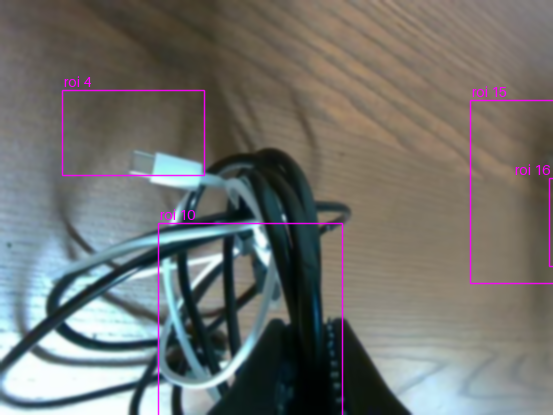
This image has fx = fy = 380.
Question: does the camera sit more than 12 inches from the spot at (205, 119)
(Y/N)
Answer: N.

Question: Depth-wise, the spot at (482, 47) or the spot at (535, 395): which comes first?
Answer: spot at (482, 47)

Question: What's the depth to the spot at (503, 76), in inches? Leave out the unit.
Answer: 12.1

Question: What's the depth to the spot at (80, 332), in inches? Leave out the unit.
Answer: 7.8

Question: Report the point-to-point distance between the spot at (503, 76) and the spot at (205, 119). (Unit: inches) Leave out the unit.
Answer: 10.4

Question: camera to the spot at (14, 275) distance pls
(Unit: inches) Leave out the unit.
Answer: 7.1

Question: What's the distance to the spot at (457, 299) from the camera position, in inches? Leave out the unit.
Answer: 13.3

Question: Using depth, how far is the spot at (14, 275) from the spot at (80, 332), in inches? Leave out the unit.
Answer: 1.7

